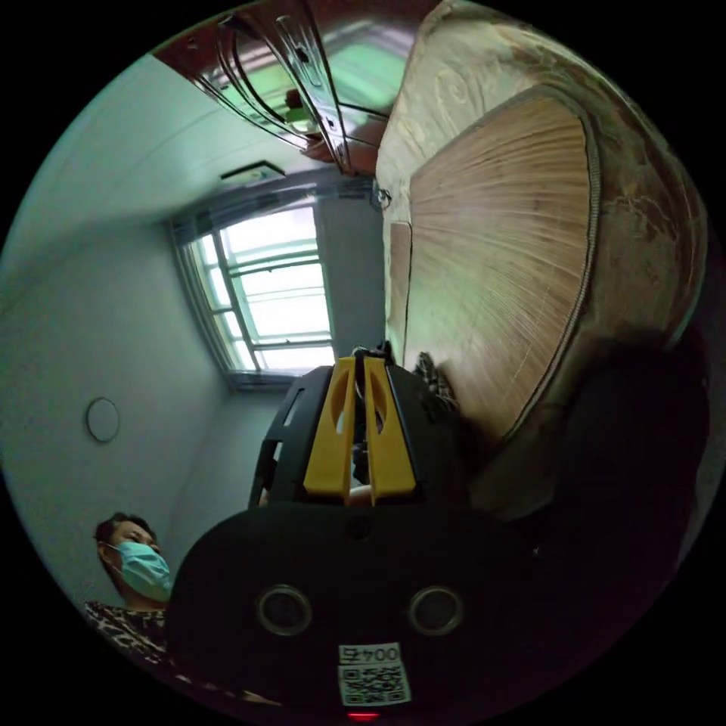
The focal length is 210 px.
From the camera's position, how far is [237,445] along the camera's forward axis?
2.686 metres

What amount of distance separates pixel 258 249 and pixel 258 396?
2365 millimetres

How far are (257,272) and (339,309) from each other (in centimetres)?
116.0

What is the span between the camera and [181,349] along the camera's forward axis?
7.534 feet

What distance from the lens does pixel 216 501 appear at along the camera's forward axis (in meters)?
2.043

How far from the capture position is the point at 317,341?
2954 mm

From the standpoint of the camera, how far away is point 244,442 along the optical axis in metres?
2.726

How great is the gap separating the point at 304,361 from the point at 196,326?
1790 millimetres

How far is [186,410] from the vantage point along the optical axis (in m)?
2.390

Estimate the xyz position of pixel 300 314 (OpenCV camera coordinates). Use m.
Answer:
(-0.866, -0.748, 2.695)

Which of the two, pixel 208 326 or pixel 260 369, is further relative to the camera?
pixel 260 369

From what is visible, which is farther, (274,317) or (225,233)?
(274,317)

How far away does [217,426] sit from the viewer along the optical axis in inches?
114.53

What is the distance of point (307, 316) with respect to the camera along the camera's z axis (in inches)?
107.02

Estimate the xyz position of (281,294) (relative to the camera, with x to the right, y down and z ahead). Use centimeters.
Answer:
(-107.9, -97.4, 250.7)

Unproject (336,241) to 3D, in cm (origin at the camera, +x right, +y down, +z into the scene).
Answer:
(-31.7, -139.4, 204.3)

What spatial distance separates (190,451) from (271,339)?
2144 millimetres

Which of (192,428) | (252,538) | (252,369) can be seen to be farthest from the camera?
(252,369)

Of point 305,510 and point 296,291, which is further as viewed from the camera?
point 296,291

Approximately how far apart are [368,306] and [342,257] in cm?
66.9

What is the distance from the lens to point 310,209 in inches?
72.78

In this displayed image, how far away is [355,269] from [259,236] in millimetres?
1223

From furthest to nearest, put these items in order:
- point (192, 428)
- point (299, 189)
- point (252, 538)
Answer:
point (192, 428)
point (299, 189)
point (252, 538)
